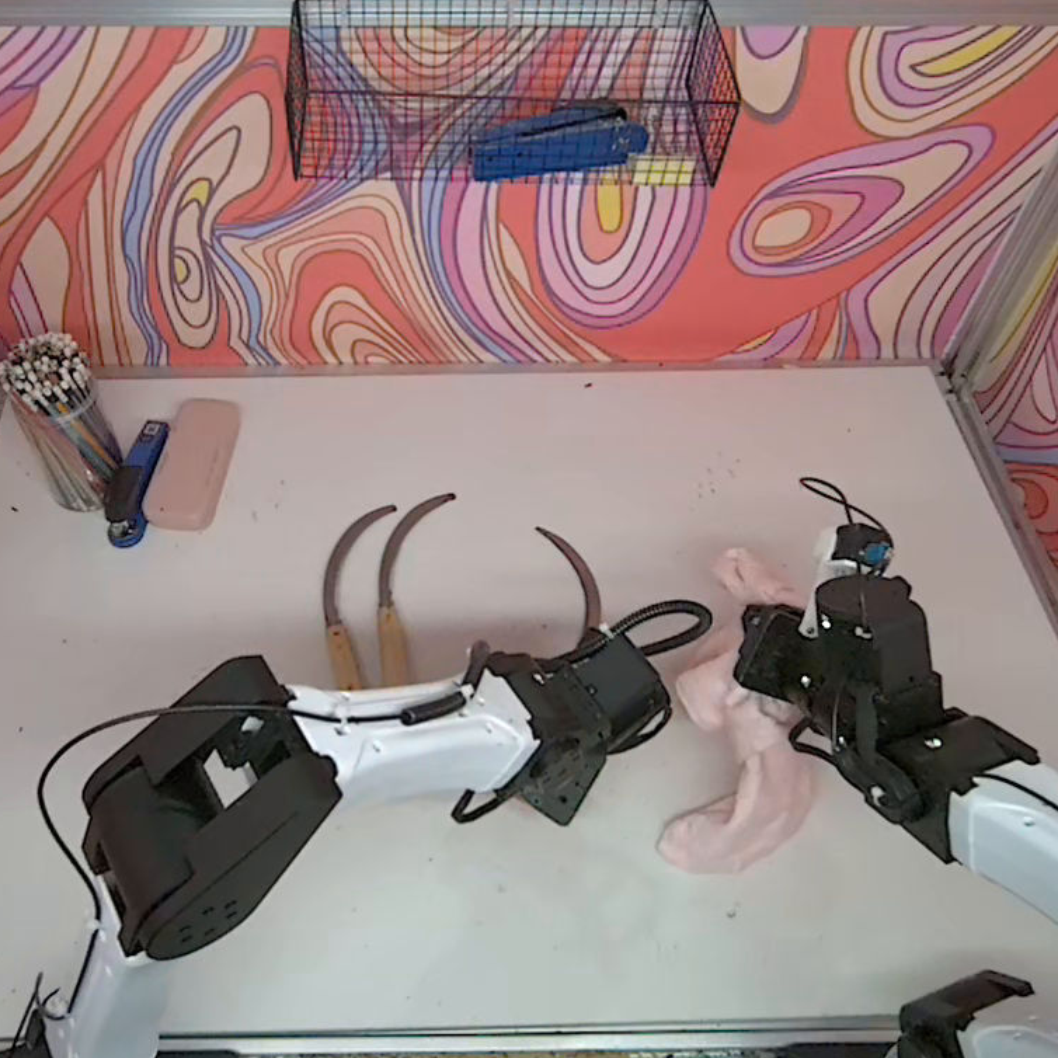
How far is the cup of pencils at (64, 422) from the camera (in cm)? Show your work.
Endpoints: (32, 335), (95, 508)
True size ~ 19.5 cm
Size in pixels = sqrt((95 - 32)**2 + (508 - 335)**2) = 184 px
Focal length ~ 1030 px
Distance from the camera = focal length * true size / size in pixels = 1030 * 19.5 / 184 = 109.2 cm
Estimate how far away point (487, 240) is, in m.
1.138
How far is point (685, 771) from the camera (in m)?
0.918
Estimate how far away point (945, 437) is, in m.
1.174
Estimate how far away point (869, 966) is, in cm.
82.6
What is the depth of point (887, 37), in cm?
96.8
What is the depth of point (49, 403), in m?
0.974
